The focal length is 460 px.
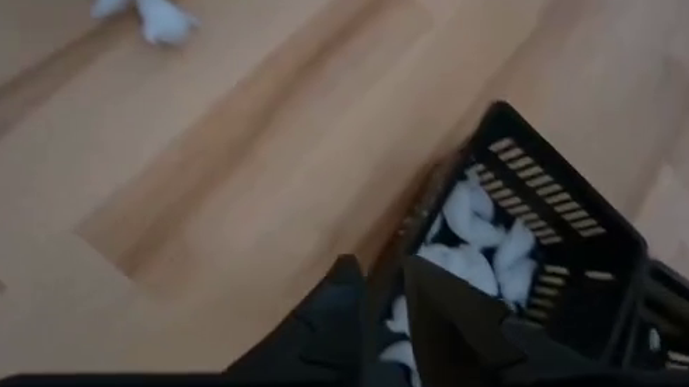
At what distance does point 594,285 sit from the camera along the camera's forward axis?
0.228m

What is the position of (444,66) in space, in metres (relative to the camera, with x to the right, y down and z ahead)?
(0.056, -0.071, 0.253)

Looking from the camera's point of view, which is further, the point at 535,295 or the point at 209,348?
the point at 535,295

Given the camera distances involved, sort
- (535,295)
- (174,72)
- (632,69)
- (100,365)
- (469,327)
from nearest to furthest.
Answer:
(469,327) → (100,365) → (174,72) → (535,295) → (632,69)

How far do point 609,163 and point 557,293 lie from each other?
0.111m

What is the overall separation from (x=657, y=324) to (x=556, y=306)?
0.286 ft

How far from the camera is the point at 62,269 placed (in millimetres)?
172

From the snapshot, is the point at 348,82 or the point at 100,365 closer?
the point at 100,365

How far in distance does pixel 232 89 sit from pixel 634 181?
26.9 centimetres

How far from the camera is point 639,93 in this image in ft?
1.036

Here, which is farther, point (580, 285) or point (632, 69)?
point (632, 69)

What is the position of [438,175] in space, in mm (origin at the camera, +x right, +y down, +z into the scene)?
(43, -8, 210)

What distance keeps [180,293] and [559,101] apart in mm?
246

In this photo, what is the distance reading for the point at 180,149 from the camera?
19.4cm

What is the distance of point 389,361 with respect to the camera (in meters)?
0.214

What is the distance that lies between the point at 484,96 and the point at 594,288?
11.9cm

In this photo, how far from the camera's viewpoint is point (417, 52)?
24.7 cm

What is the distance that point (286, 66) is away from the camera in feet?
0.712

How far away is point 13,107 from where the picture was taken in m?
0.172

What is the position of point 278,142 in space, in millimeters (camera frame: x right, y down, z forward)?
(-30, -24, 211)

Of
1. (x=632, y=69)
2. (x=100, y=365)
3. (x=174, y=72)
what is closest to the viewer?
(x=100, y=365)

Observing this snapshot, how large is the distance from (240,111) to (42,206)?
8.6 centimetres

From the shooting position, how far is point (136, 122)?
0.188m
